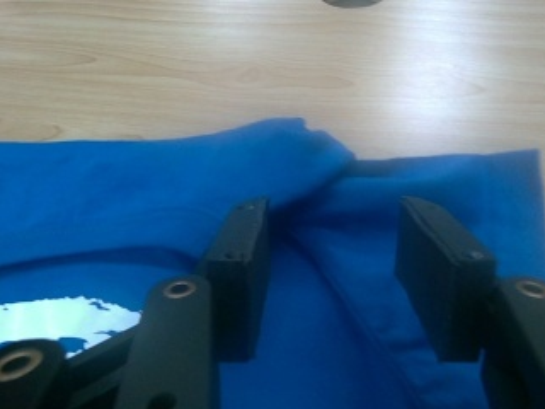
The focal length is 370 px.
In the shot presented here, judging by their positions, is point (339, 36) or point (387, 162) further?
point (339, 36)

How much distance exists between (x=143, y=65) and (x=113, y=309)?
165 millimetres

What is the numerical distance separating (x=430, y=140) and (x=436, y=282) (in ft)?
0.363

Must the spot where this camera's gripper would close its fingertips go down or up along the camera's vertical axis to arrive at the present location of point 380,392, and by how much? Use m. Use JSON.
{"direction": "down", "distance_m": 0.040}

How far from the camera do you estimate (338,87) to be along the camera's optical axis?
0.197m

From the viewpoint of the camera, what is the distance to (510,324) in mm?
58

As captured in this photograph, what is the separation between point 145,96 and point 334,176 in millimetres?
131

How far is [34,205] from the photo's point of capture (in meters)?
0.171

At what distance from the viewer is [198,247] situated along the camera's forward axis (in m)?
0.135

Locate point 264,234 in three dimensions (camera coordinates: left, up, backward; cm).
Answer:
(0.2, -0.7, -9.4)

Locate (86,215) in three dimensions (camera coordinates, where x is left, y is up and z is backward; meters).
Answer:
(0.078, -0.005, -0.164)

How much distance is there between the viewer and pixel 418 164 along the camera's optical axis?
0.504ft

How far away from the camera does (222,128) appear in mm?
190

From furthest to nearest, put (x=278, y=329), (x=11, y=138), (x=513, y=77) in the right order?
(x=11, y=138) → (x=513, y=77) → (x=278, y=329)

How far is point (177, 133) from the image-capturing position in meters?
0.192

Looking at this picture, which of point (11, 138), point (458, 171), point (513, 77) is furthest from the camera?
point (11, 138)

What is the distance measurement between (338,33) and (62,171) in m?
0.173

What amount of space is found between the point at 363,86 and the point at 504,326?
16.0 cm

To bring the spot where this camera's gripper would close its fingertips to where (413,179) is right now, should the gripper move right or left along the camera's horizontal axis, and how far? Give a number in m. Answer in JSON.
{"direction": "right", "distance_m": 0.034}

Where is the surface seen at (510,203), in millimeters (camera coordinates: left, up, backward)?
(-87, 0, -128)

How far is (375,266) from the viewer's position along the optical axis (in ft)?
0.389

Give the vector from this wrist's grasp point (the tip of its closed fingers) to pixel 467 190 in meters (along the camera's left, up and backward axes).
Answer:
(-0.054, 0.012, -0.021)

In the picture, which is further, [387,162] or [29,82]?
[29,82]

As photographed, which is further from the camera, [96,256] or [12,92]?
[12,92]

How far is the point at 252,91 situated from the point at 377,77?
0.069 meters

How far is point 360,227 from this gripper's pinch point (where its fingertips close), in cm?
2.4

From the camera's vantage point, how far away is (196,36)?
246 mm
